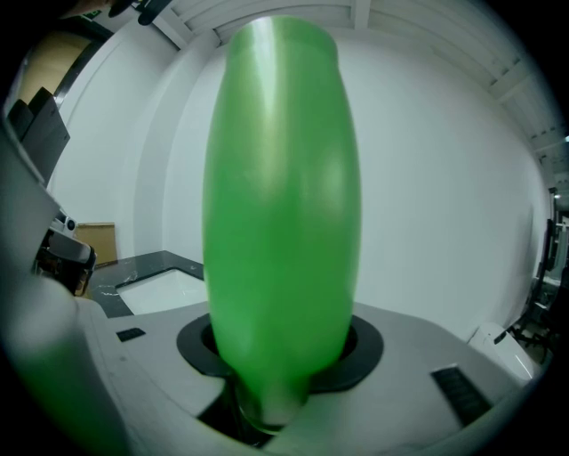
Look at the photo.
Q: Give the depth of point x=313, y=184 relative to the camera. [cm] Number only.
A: 4.2
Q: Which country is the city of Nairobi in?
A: Kenya
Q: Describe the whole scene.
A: A tall, glossy green object stands upright in the middle of a wide-angle view, with a grey surface and a black curved part around its base. Behind it are plain white walls and a white ceiling with beams. Dark equipment and a brown box can be seen toward the sides.
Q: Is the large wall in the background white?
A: Yes, the large wall in the background is white.
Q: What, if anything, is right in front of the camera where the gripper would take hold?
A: A tall, smooth, rounded object stands upright there, though it isn't clear whether the gripper is holding it.
